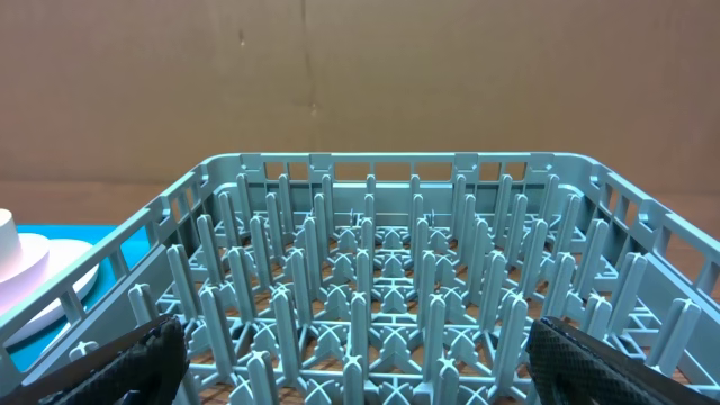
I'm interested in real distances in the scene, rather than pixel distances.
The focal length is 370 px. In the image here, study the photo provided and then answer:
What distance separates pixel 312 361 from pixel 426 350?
0.303ft

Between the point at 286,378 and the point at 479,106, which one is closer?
the point at 286,378

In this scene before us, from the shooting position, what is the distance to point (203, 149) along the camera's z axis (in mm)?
643

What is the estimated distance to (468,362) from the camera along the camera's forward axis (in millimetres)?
281

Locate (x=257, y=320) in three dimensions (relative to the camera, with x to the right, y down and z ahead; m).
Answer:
(-0.090, 0.107, 0.328)

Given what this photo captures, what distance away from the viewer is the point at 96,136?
66.2 cm

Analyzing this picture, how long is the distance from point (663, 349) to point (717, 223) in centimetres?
35.9

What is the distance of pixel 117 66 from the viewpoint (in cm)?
59.8

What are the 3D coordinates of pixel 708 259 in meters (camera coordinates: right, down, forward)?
(0.254, 0.042, 0.262)

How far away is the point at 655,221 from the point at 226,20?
0.585 metres

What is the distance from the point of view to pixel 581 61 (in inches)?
20.01

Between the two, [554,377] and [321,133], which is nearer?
[554,377]

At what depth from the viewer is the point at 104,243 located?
294 millimetres

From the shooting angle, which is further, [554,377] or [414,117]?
[414,117]

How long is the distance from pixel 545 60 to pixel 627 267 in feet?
1.081

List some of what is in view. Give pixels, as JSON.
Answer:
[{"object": "grey dish rack", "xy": [394, 168]}]

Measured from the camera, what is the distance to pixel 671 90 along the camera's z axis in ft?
1.671

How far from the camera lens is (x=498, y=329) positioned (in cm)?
31.9
